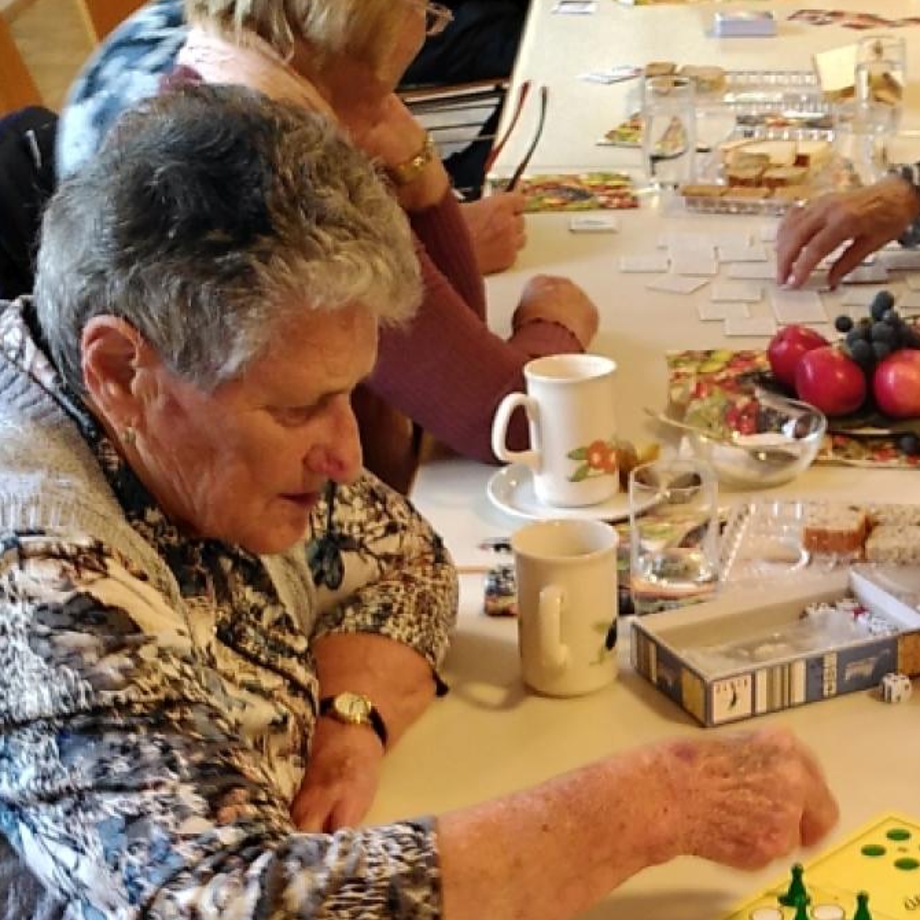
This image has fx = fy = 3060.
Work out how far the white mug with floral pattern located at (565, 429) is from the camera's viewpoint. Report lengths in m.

2.12 m

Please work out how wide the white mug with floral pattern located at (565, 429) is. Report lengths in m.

0.09 m

